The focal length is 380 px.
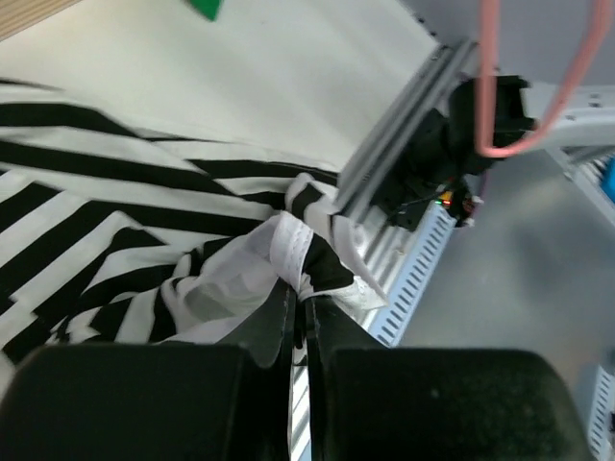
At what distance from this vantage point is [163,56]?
38.3 centimetres

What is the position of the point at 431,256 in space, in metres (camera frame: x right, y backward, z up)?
(0.156, -0.474, -0.029)

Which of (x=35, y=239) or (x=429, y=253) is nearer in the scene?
(x=35, y=239)

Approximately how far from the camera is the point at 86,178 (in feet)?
1.041

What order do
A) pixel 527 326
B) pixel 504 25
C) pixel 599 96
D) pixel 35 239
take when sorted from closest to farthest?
pixel 35 239 → pixel 599 96 → pixel 527 326 → pixel 504 25

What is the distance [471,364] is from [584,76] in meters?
0.743

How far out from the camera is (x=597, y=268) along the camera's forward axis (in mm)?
639

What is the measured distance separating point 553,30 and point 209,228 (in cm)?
61.9

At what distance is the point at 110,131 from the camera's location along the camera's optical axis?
31.4 centimetres

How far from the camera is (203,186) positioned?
34.7cm

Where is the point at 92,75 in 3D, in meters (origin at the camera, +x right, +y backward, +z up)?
(-0.202, -0.346, 0.148)

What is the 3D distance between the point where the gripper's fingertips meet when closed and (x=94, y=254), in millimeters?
235

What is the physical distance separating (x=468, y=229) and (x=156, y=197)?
0.404 m

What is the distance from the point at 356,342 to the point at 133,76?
0.380m

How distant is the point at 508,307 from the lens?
1.684 ft

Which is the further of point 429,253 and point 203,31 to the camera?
point 429,253

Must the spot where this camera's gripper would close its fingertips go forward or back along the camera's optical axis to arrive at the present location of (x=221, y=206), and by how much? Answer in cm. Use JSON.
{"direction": "forward", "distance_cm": 20.6}

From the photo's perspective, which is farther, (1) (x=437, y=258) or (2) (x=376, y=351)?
(1) (x=437, y=258)

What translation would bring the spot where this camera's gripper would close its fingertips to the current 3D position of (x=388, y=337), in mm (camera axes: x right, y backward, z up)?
(90, -264, -95)

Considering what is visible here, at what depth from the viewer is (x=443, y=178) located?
17.95 inches

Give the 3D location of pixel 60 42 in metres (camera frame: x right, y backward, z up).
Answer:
(-0.229, -0.340, 0.176)

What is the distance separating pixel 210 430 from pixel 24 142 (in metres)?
0.359

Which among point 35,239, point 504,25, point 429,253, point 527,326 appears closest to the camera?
point 35,239

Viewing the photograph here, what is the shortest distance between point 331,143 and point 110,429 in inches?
17.35

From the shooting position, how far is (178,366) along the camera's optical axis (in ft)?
0.109

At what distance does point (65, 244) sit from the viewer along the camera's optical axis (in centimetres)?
29.4

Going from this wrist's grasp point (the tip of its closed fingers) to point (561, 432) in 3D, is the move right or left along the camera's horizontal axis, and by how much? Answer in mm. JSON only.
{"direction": "right", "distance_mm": 22}
